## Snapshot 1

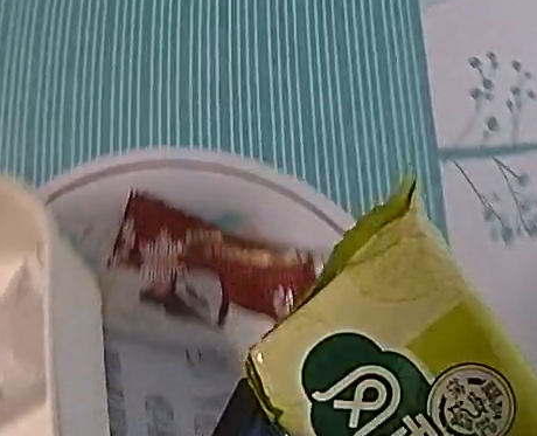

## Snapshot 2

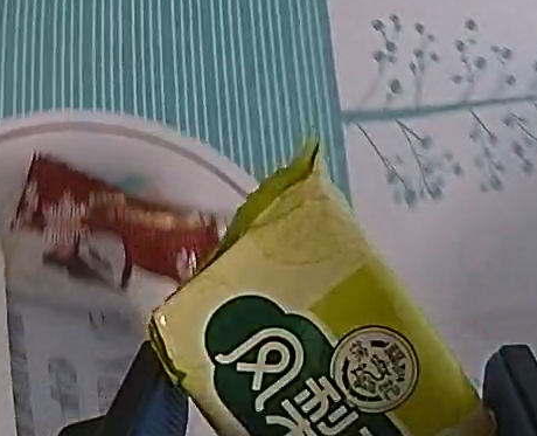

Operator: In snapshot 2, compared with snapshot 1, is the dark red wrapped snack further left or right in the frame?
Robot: left
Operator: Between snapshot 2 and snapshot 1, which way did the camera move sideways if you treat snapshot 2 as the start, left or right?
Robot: left
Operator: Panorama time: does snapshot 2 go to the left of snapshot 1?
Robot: no
